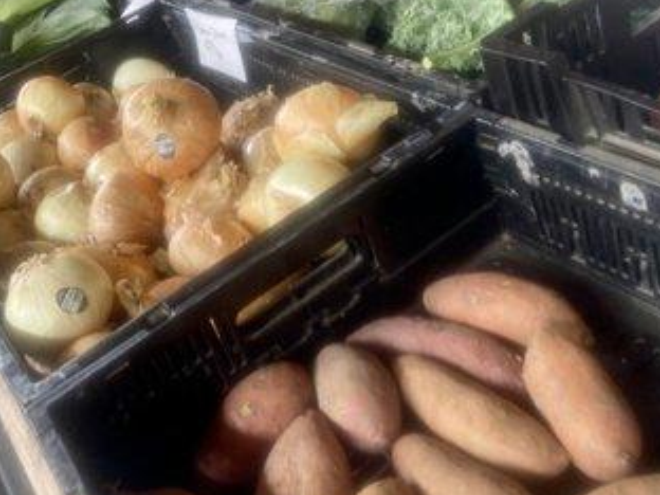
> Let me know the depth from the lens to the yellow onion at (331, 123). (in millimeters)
1101 millimeters.
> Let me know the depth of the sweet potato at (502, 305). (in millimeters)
944 millimeters.
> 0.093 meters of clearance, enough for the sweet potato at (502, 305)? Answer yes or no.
Yes
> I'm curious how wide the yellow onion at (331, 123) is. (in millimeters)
75 millimeters or so.
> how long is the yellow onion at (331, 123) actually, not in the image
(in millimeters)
It comes to about 122 millimeters.
